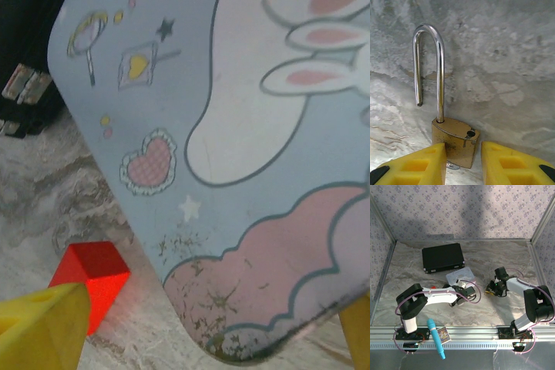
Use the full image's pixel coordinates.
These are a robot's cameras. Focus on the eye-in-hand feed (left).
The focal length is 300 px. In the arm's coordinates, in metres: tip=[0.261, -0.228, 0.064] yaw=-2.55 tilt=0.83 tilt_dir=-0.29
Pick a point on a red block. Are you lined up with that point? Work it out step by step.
Red block: at (94, 273)
Going straight down, the gripper lands at: (275, 279)
Gap right in the image: about -0.098 m
Gap up in the image: about -0.002 m
Image right, in the arm's axes = (cos(yaw), sin(yaw)) = (cos(-2.55), sin(-2.55)) = (-0.830, -0.558)
Image up, in the arm's axes = (-sin(yaw), cos(yaw)) = (0.558, -0.830)
Move = gap right * image right + gap up * image up = -0.098 * (-0.830, -0.558) + (-0.002) * (0.558, -0.830) = (0.080, 0.056) m
Goal = tip + move = (0.261, -0.228) + (0.080, 0.056) = (0.341, -0.172) m
Distance to move = sqrt(0.080^2 + 0.056^2) = 0.098 m
Lined up (within 0.02 m)? 0.098 >= 0.02, so no
